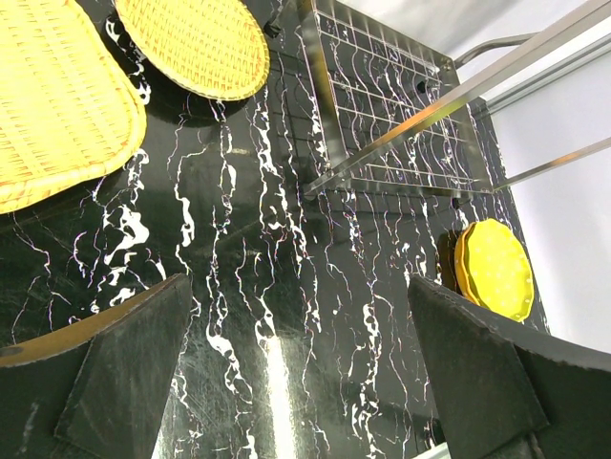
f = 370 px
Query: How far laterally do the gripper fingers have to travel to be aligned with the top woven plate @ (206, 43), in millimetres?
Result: Left 120 millimetres
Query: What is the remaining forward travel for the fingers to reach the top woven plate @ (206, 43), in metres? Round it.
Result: About 0.37 metres
